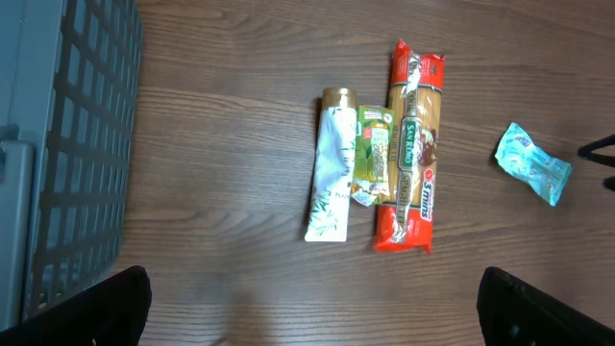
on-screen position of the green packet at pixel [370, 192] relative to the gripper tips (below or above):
above
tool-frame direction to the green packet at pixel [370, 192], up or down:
down
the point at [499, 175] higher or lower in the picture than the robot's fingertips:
higher
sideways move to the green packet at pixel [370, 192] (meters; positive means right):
+0.08
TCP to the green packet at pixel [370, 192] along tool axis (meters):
0.30
